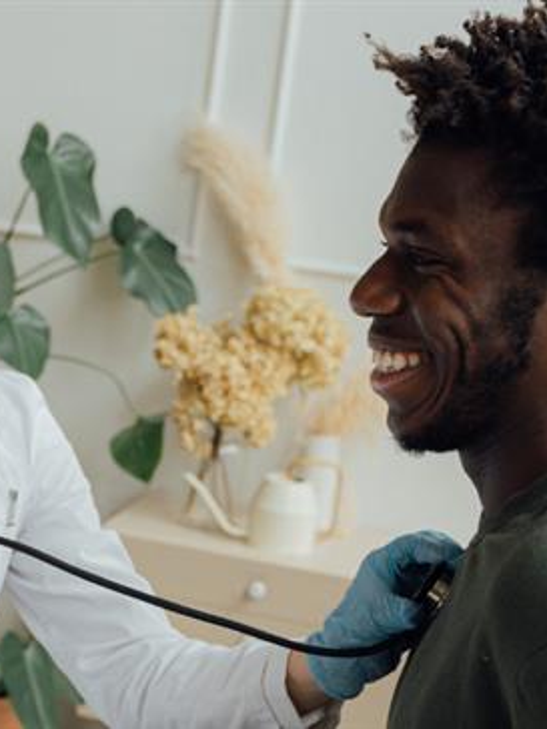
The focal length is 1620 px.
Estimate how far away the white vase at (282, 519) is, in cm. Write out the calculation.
Edges: (280, 472), (280, 556)
Physical size ≈ 12.4 cm
Size in pixels = 556 - 472 = 84 px
Depth = focal length * physical size / size in pixels = 1620 * 12.4 / 84 = 239.1 cm
